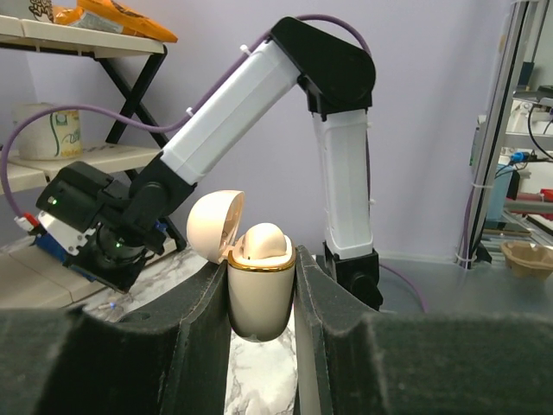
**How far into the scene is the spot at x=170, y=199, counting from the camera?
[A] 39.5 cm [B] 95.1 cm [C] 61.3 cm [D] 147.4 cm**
[A] 39.5 cm

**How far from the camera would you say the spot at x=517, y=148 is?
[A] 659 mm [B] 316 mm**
[A] 659 mm

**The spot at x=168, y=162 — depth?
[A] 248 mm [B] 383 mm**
[B] 383 mm

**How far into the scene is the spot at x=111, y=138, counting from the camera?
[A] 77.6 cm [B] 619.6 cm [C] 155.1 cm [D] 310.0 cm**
[A] 77.6 cm

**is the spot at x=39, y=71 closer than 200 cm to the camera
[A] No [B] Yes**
[B] Yes

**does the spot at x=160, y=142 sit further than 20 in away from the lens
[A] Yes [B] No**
[A] Yes

